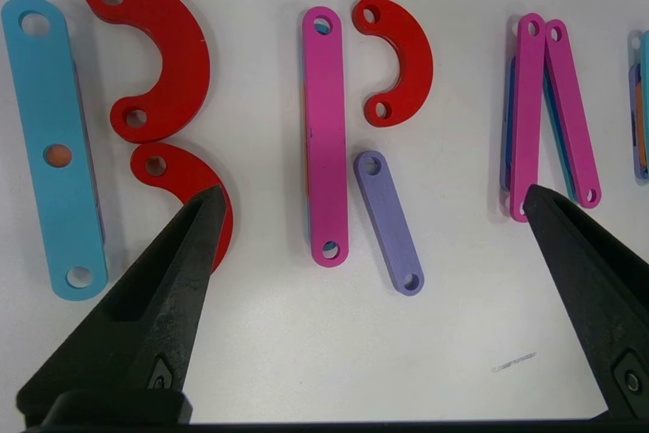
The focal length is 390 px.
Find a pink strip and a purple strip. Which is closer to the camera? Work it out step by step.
Pink strip: at (325, 138), depth ≈ 19.7 cm
Purple strip: at (387, 223), depth ≈ 21.8 cm
Depths: 19.7 < 21.8
Closer to the camera: pink strip
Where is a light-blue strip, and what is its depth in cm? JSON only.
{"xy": [57, 150], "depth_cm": 15.7}
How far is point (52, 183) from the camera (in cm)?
15.5
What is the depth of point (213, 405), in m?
0.20
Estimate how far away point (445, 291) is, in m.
0.24
